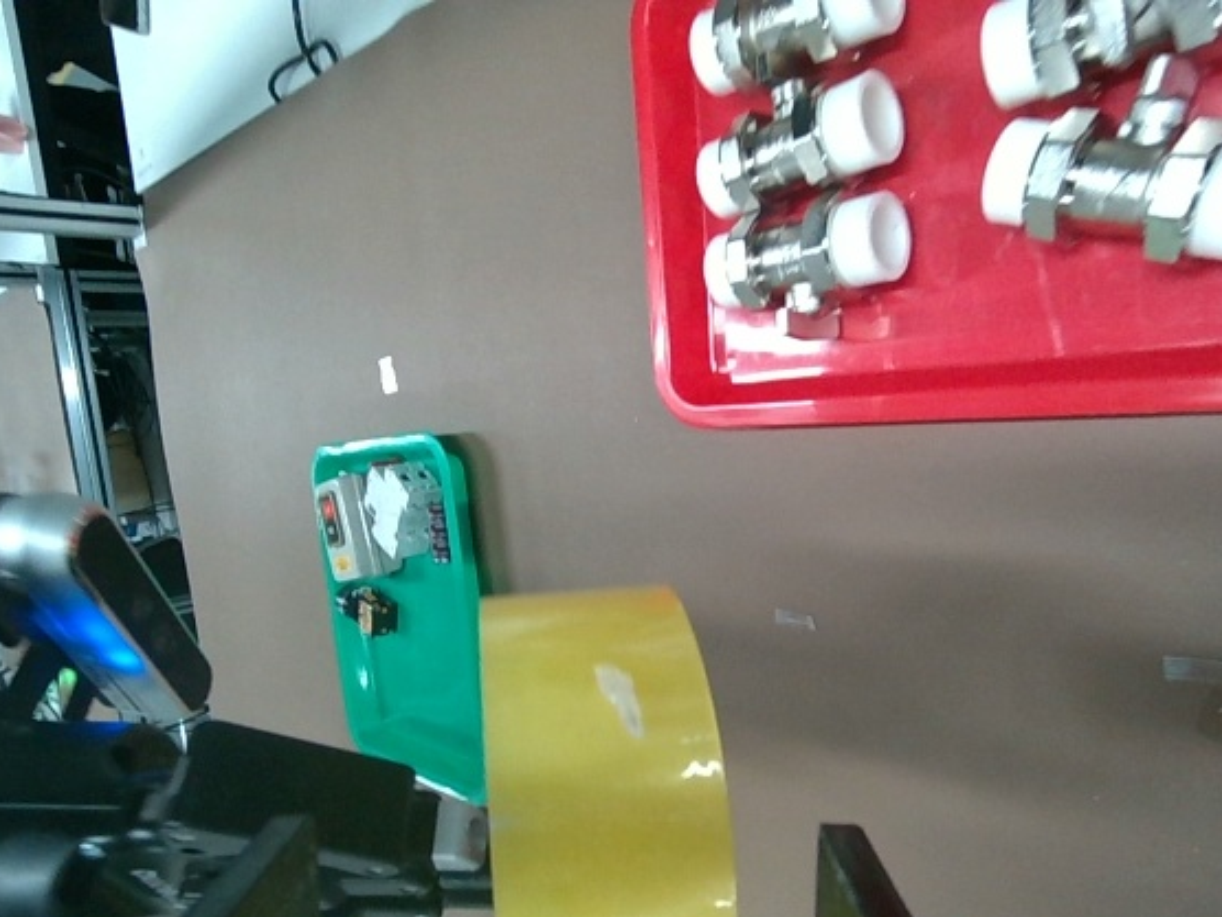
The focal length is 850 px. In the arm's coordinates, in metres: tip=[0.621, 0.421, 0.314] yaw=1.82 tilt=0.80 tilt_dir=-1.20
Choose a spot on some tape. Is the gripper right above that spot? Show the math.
Tape: pixel (607, 792)
Where the gripper would land: (1103, 557)
Error right in the picture ≈ -0.027 m
Error up in the picture ≈ -0.014 m
Picture right, in the arm's axes = (cos(yaw), sin(yaw)) = (cos(1.82), sin(1.82)) = (-0.247, 0.969)
Picture up, in the arm's axes = (-sin(yaw), cos(yaw)) = (-0.969, -0.247)
Move = error right × picture right + error up × picture up = -0.027 × (-0.247, 0.969) + (-0.014) × (-0.969, -0.247) = (0.020, -0.023) m
Goal = tip + move = (0.621, 0.421) + (0.020, -0.023) = (0.641, 0.398) m
Length of the move = √(0.020² + (-0.023)²) = 0.030 m
Lined up (within 0.02 m)? 0.030 ≥ 0.02, so no
